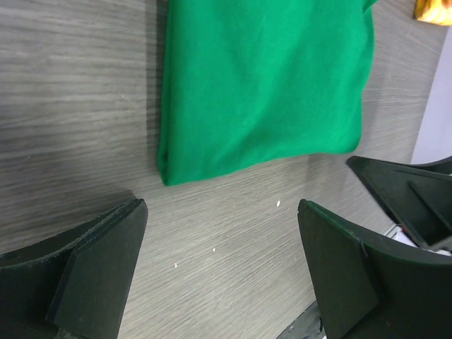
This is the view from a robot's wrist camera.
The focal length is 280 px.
Going 15 cm along the direction the fingers point: short of the green cloth located at 265,77 still? -> no
With respect to the gripper, is the green cloth located at 265,77 located on the left or on the right? -> Right, as far as I can tell.
